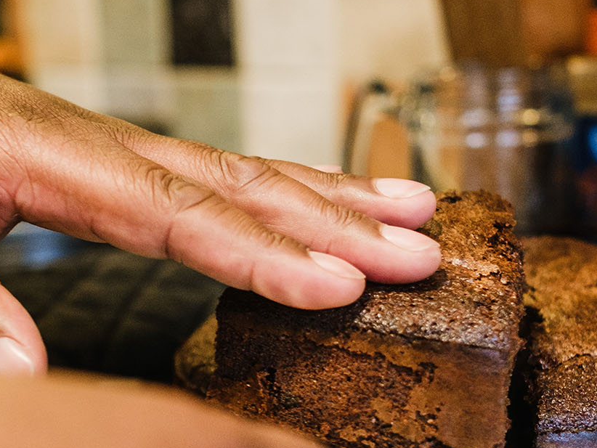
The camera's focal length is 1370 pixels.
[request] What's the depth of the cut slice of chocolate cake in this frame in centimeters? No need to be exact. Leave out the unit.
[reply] 45
